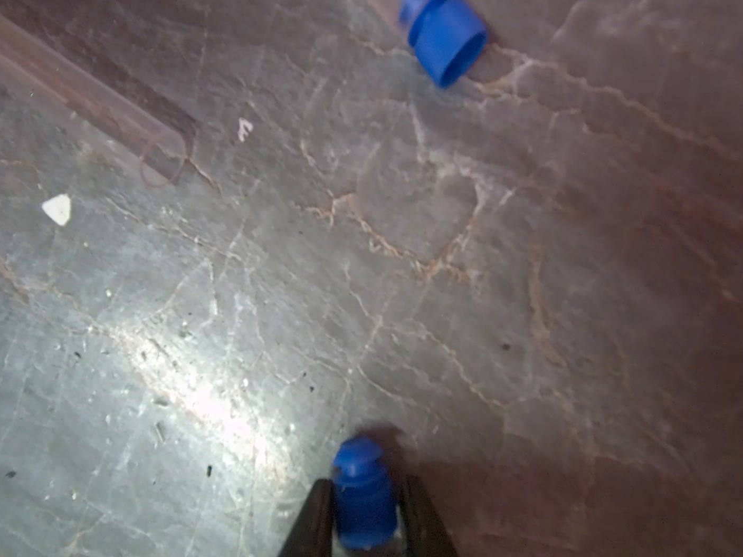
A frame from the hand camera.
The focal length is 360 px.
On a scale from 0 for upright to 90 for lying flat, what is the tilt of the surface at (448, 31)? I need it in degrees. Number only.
75
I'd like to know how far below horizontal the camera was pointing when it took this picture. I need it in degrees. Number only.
85
